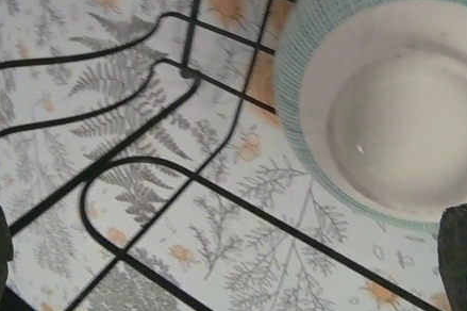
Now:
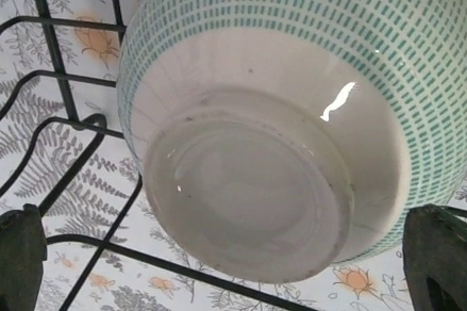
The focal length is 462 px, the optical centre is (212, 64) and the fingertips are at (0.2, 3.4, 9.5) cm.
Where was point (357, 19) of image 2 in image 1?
out of view
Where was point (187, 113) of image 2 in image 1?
[396, 51]
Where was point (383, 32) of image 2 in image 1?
out of view
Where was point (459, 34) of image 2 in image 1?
out of view
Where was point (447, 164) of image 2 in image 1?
out of view
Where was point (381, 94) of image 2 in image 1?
out of view
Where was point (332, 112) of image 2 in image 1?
out of view
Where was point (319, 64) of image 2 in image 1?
out of view
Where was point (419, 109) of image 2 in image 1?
out of view
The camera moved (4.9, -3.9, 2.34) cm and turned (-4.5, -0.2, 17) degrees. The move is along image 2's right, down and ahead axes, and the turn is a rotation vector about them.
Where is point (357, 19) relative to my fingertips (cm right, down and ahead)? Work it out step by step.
In image 1: out of view, so can't triangulate
Depth by eye ≈ 9.8 cm
Right of the camera = (x − centre x) × depth / focal length = (357 − 212) × 9.8 / 462 = 3.1 cm
Down from the camera = (y − centre y) × depth / focal length = (19 − 64) × 9.8 / 462 = -1.0 cm
Offset = (right, down, depth) − fingertips = (3.1, -1.0, 9.8) − (0.2, 3.4, 9.5) = (2.9, -4.4, 0.3) cm
Between the fingers? no
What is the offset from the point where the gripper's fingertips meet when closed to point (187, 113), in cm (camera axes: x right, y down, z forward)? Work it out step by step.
In image 1: (396, 51)
Lens distortion: small
With the camera's turn undone = (396, 51) rotated by (4.5, 0.2, -17) degrees = (382, -39)
Disparity in x = 382 − 187 = 195 px
Pixels from centre = 382 − 212 = 170 px
Depth = (focal length × move right − pixels from centre × move ahead) / disparity = (462 × 4.9 − 170 × 2.34) / 195 = (2263.8 − 397.8) / 195 = 1866 / 195 = 9.6 cm
Right of the camera = (x − centre x) × depth / focal length = (187 − 212) × 9.6 / 462 = -0.5 cm
Down from the camera = (y − centre y) × depth / focal length = (113 − 64) × 9.6 / 462 = 1.0 cm
Offset = (right, down, depth) − fingertips = (-0.5, 1.0, 9.6) − (0.2, 3.4, 9.5) = (-0.7, -2.4, 0.1) cm
Between the fingers? no
